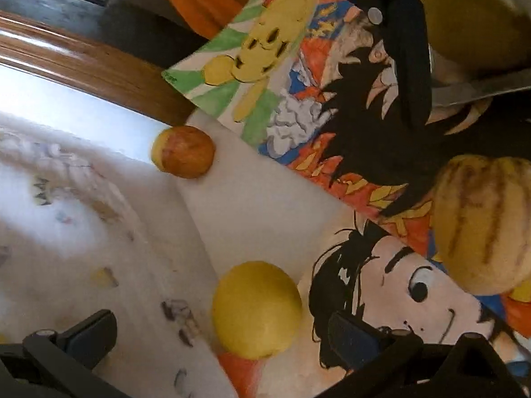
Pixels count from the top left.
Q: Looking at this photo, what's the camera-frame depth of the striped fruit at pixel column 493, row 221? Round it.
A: approx. 0.08 m
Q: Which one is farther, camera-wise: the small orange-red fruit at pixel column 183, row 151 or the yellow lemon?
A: the small orange-red fruit
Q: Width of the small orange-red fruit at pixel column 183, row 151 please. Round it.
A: approx. 0.06 m
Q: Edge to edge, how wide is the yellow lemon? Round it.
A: approx. 0.05 m
